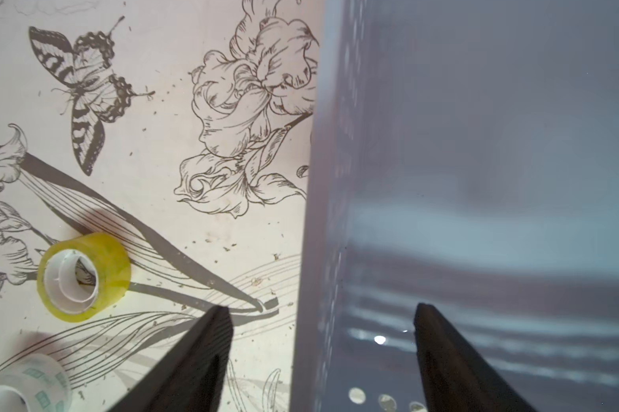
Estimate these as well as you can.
**Question:** Q: how far are the fingertips from the roll at (79, 299)? Give it in centimetres.
**Answer:** 16.3 cm.

